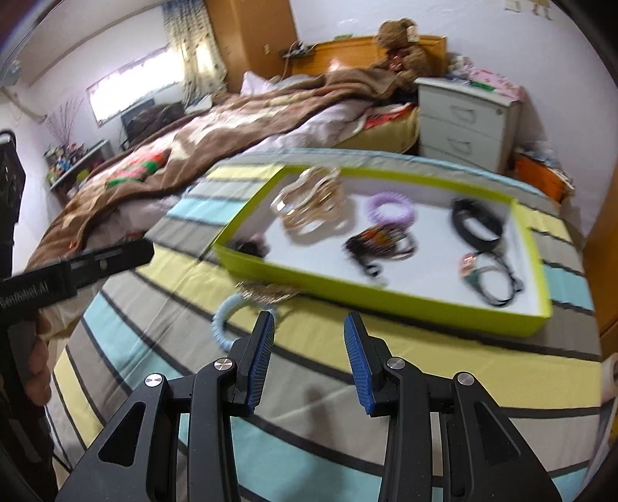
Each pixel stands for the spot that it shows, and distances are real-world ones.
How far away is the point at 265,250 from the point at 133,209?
479 millimetres

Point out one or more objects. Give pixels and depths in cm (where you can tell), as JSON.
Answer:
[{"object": "purple coil tie", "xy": [388, 207]}, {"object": "black band", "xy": [477, 224]}, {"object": "dark beaded bracelet", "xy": [381, 243]}, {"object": "lime-green tray", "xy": [386, 303], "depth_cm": 14.8}, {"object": "charm", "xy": [491, 278], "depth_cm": 15.7}, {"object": "light blue coil tie", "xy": [228, 319]}]

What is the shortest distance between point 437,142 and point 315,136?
0.565 metres

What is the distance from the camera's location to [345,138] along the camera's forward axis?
722mm

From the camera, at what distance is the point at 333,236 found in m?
0.219

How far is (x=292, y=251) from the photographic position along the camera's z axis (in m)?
0.214

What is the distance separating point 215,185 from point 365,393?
0.367 metres

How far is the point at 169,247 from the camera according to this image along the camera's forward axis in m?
0.260

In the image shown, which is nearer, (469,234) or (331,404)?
(331,404)

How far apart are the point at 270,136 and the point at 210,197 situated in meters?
0.409

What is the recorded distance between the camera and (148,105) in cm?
165.4

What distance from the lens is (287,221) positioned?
21.6 cm

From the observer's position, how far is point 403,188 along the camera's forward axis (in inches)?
9.23

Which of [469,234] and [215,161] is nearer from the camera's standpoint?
[469,234]

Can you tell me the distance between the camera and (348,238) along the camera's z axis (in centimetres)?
21.4

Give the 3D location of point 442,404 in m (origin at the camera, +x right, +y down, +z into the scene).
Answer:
(0.047, 0.051, 0.062)

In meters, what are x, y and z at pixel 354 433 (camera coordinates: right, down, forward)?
(0.028, 0.102, 0.110)

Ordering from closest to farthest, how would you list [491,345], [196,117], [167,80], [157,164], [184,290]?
[491,345] → [184,290] → [157,164] → [196,117] → [167,80]
